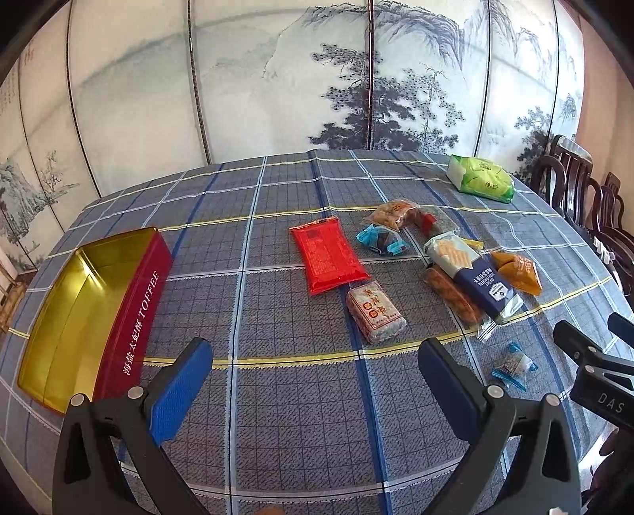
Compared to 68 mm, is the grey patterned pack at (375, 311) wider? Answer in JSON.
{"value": false}

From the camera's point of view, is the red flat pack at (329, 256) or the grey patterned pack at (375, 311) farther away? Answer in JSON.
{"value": "red flat pack"}

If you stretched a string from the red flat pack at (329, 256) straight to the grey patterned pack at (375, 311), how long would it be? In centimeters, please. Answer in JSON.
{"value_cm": 8.7}

